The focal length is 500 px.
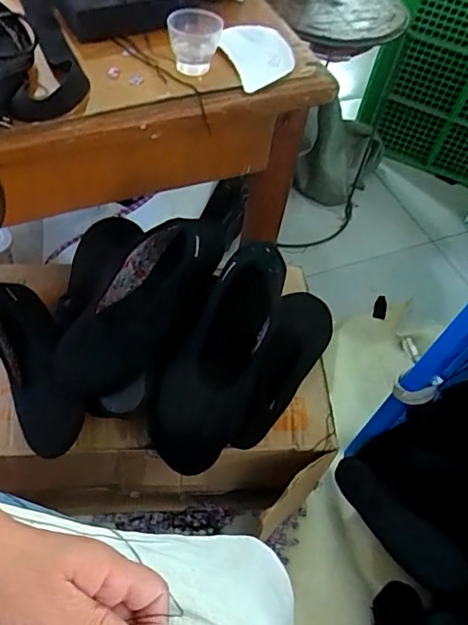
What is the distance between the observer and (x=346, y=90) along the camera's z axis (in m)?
1.809

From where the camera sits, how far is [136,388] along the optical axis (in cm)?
55.9

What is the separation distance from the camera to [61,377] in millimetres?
574

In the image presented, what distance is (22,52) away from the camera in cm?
53.0

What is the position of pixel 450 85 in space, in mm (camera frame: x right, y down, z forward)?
(510, -527, 1366)

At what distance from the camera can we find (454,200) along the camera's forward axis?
150.7 centimetres

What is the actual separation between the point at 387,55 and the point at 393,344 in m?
0.698

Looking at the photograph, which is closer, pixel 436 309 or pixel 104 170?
pixel 104 170

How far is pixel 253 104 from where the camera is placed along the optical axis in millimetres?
582

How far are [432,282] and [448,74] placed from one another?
0.520 m

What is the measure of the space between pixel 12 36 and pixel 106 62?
9.7cm

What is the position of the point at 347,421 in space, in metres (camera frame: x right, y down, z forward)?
(0.225, 0.223, 1.008)

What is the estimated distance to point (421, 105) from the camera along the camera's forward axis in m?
1.398

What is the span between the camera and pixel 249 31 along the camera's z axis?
0.616 m

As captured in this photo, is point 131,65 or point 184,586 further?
point 131,65

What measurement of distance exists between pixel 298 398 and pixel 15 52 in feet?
1.645

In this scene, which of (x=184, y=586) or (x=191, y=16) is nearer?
(x=184, y=586)

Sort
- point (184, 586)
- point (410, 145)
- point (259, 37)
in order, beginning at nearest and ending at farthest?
point (184, 586) < point (259, 37) < point (410, 145)

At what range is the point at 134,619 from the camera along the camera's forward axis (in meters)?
0.270

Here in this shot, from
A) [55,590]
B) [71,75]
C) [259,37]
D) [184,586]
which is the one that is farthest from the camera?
[259,37]

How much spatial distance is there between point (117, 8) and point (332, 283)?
0.761 metres

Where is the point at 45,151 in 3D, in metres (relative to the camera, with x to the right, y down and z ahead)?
(-0.187, -0.154, 0.511)

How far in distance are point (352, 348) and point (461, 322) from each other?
0.481m
